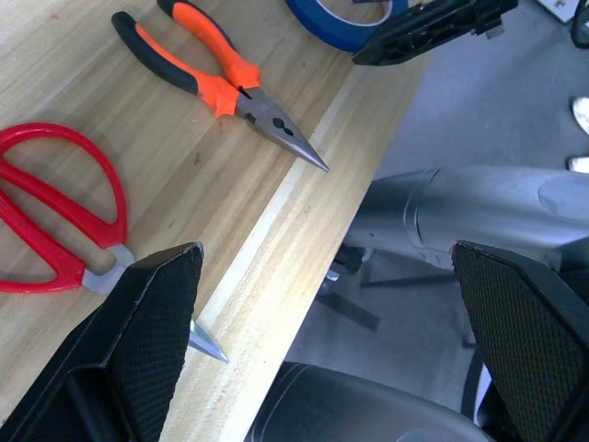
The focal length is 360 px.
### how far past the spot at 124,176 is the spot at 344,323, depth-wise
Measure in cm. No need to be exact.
Roughly 72 cm.

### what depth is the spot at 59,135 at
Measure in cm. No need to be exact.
About 19 cm from the camera.

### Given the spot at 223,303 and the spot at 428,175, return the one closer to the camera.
Going with the spot at 223,303.

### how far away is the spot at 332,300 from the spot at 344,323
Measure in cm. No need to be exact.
Somewhere around 7 cm.

